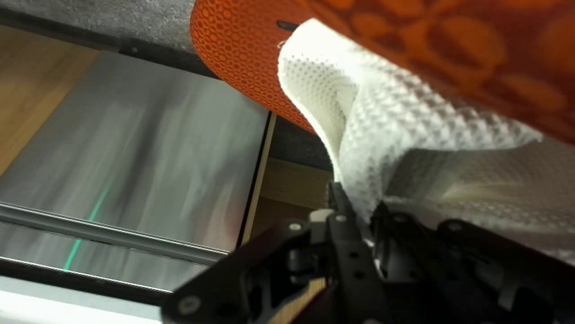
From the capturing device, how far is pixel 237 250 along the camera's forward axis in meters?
0.107

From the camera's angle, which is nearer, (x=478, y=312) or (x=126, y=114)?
(x=478, y=312)

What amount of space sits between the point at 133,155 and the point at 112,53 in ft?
1.636

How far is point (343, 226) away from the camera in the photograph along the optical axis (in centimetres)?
12.2

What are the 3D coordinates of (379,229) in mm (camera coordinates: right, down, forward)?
(37, 27, 133)

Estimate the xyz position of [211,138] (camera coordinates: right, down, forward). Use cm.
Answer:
(-25.8, -8.2, 111.0)

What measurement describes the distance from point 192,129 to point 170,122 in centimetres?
7.8

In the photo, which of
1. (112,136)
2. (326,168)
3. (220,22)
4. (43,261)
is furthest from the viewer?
(326,168)

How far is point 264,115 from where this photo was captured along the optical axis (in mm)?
1218

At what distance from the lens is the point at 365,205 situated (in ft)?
0.482

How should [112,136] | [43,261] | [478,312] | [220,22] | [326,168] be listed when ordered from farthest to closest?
[326,168] → [112,136] → [43,261] → [220,22] → [478,312]

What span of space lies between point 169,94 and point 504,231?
1.193 meters

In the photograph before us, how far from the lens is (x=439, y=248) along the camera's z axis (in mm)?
101

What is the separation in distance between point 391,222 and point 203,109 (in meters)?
1.131

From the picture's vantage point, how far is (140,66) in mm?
1249

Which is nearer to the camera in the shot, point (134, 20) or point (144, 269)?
point (144, 269)

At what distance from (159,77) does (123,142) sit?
1.036ft

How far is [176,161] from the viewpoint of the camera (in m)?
1.038

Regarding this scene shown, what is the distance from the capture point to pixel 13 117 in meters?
1.046

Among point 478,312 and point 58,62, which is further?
point 58,62

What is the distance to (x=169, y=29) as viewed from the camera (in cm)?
121.7

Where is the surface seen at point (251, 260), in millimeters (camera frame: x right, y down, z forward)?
(-11, 30, 102)
